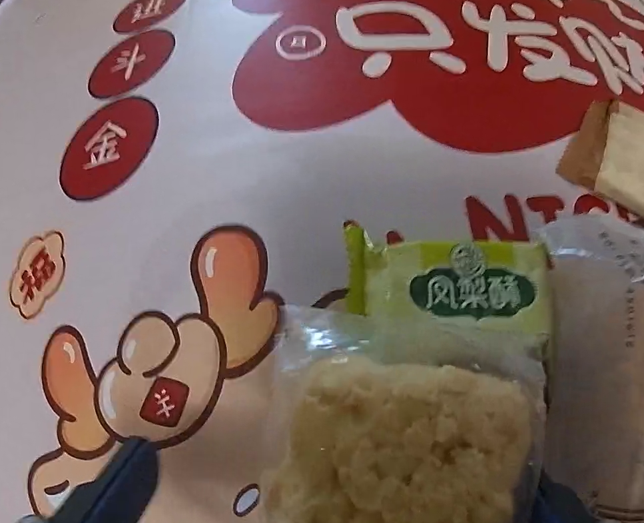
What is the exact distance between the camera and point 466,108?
0.510ft

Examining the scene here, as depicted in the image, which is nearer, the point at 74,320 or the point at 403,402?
the point at 403,402

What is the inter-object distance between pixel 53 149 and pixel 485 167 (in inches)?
7.78

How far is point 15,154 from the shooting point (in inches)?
6.91

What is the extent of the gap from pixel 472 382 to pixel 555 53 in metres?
0.193

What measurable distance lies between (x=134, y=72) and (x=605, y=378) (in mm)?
236

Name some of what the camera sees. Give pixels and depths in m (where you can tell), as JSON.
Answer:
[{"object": "clear wrapper", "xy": [401, 508]}, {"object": "green pack", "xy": [454, 291], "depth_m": 0.107}]

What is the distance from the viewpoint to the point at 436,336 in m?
0.085

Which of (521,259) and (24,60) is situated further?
(24,60)

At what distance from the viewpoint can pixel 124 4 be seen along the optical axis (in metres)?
0.228

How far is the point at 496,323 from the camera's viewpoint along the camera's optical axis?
0.100 metres

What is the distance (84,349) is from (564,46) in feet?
0.886

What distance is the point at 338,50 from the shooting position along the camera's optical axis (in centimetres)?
17.5

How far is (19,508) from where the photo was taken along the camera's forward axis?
0.102 m

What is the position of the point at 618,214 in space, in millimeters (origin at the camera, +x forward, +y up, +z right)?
(132, 24, 117)

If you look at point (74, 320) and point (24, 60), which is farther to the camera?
point (24, 60)

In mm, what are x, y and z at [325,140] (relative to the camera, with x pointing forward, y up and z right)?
(152, 46, 2)

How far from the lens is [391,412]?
0.074 metres
